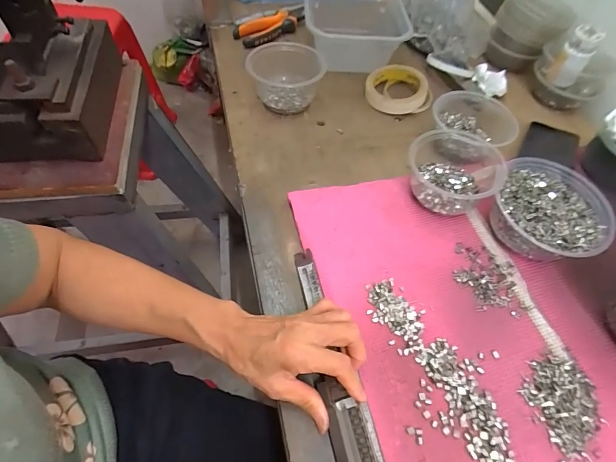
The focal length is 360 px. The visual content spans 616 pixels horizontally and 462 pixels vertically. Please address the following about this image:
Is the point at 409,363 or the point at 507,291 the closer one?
the point at 409,363

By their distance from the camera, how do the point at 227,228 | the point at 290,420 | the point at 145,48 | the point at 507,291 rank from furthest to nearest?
the point at 145,48, the point at 227,228, the point at 507,291, the point at 290,420

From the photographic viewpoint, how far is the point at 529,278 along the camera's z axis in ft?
1.346

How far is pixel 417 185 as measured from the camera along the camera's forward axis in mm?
455

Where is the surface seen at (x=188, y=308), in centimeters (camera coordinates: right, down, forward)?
(-11.3, 7.4, 34.3)

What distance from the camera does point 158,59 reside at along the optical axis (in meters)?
1.466

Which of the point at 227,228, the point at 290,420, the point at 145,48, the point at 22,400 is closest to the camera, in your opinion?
the point at 22,400

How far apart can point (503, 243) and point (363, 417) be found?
26.3 centimetres

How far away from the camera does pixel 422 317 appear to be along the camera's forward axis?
37.6 cm

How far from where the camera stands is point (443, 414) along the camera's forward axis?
327 mm

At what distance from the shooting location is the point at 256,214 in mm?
450

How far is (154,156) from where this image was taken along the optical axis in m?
0.779

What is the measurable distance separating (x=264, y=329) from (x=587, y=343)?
0.345m

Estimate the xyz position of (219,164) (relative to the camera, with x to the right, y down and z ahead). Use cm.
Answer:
(-35.5, -26.8, 143.7)

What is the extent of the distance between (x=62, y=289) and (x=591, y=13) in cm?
86.1

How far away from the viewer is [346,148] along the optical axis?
51.8cm

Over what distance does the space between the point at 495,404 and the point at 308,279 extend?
0.216 metres

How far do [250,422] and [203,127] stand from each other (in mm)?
1204

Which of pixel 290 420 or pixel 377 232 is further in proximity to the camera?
pixel 377 232

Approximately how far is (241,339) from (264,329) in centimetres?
2.2

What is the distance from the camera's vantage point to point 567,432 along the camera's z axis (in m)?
0.320

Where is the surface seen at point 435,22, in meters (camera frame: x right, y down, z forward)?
(0.234, -0.384, 0.643)
